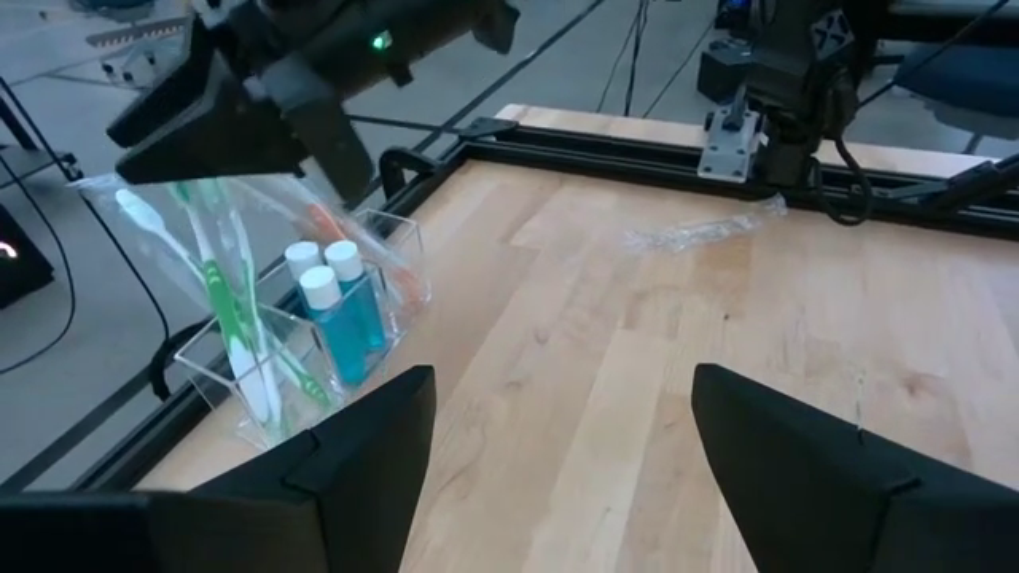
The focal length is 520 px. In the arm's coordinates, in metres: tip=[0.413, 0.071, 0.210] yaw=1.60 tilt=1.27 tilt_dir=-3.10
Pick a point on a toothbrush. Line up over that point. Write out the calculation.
Toothbrush: at (136, 207)
Spot straight below the gripper: below the picture
Gap right in the picture ~ -0.244 m
Gap up in the picture ~ 0.203 m
Picture right, in the arm's axes = (cos(yaw), sin(yaw)) = (cos(1.60), sin(1.60)) = (-0.029, 1.000)
Picture up, in the arm's axes = (-sin(yaw), cos(yaw)) = (-1.000, -0.029)
Move = gap right * picture right + gap up * picture up = -0.244 * (-0.029, 1.000) + 0.203 * (-1.000, -0.029) = (-0.196, -0.250) m
Target = tip + move = (0.413, 0.071) + (-0.196, -0.250) = (0.217, -0.179) m
Length of the move = sqrt((-0.196)**2 + (-0.250)**2) = 0.318 m
Lined up before the move (within 0.02 m)? 0.318 >= 0.02, so no
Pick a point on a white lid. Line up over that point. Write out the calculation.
White lid: at (320, 287)
Spot straight below the gripper: below the picture
Gap right in the picture ~ -0.139 m
Gap up in the picture ~ 0.188 m
Picture right, in the arm's axes = (cos(yaw), sin(yaw)) = (cos(1.60), sin(1.60)) = (-0.029, 1.000)
Picture up, in the arm's axes = (-sin(yaw), cos(yaw)) = (-1.000, -0.029)
Move = gap right * picture right + gap up * picture up = -0.139 * (-0.029, 1.000) + 0.188 * (-1.000, -0.029) = (-0.184, -0.144) m
Target = tip + move = (0.413, 0.071) + (-0.184, -0.144) = (0.229, -0.073) m
Length of the move = sqrt((-0.184)**2 + (-0.144)**2) = 0.234 m
Lined up before the move (within 0.02 m)? 0.234 >= 0.02, so no
